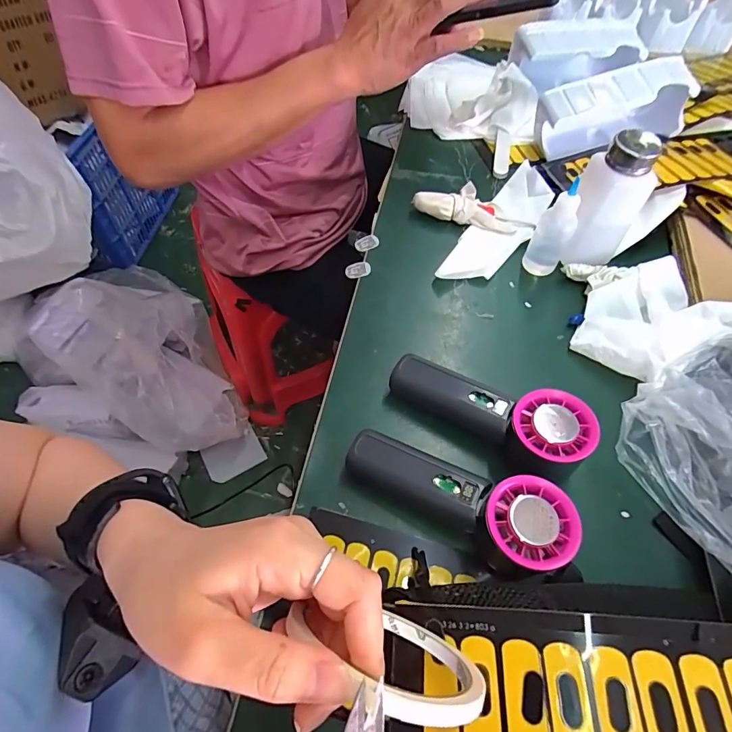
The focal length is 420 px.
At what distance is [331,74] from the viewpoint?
18.31 inches

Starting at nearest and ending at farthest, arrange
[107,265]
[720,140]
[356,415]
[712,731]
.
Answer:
[712,731]
[356,415]
[720,140]
[107,265]

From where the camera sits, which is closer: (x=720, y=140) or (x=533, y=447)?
(x=533, y=447)

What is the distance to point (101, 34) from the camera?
35.6cm

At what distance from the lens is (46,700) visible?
20.2cm

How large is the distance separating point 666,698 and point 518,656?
6.2 cm

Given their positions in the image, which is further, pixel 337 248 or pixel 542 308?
pixel 337 248

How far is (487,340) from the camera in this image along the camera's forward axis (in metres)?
0.405

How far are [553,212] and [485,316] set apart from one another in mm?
114

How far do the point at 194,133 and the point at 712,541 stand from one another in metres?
0.549

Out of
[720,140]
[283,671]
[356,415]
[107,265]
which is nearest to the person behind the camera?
[283,671]

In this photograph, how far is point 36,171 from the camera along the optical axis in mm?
983

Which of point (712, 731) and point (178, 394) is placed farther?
point (178, 394)

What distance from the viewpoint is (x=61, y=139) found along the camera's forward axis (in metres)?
1.093

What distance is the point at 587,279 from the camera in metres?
0.430

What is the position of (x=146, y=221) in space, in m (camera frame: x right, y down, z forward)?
(-0.712, -0.467, 1.364)

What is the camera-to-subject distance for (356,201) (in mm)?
711

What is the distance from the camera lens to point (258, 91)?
1.491 ft

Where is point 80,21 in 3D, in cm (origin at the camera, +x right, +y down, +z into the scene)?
(-24.7, -29.8, 36.4)

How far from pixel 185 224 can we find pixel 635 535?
1.567m

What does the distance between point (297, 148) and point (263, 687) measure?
1.886 ft

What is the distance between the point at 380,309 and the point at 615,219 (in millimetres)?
238

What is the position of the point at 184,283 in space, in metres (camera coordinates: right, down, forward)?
(-0.596, -0.271, 1.377)
